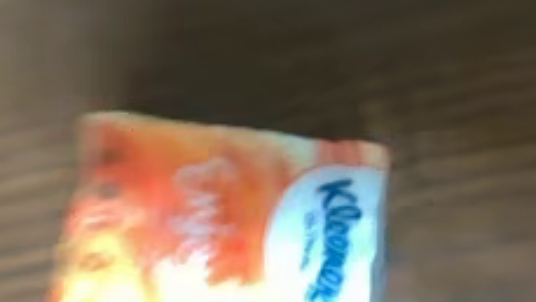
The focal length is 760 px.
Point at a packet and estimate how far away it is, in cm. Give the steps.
Location: (221, 244)
Opposite edges: (67, 223), (380, 268)
Size in the image = sqrt((380 - 67)^2 + (268 - 223)^2) = 316 px
Actual size: about 6.8 cm
Distance from the camera = focal length * actual size / size in the image = 760 * 6.8 / 316 = 16.4 cm
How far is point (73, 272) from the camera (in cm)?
16.5
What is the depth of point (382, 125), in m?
0.19
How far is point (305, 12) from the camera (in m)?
0.19
